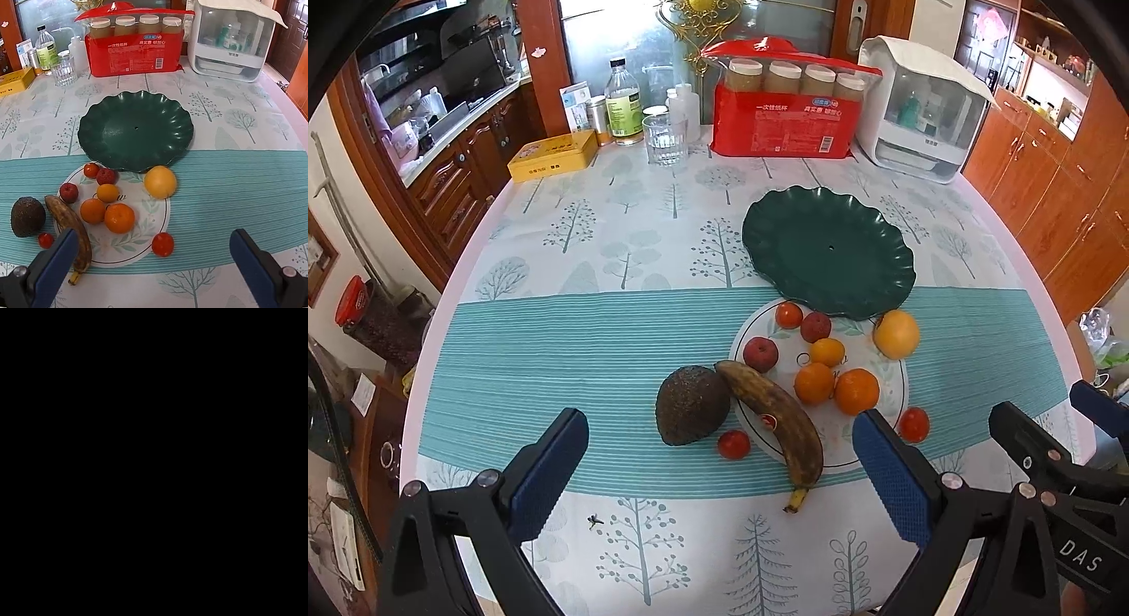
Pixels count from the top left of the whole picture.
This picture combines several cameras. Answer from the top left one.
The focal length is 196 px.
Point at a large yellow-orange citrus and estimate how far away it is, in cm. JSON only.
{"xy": [160, 182], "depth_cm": 30.1}
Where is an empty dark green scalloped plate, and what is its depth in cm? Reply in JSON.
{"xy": [136, 130], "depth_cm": 41.2}
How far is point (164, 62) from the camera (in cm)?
54.2
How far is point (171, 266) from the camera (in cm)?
27.1
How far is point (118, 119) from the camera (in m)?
0.430
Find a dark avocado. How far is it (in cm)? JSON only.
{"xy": [28, 217], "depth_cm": 25.3}
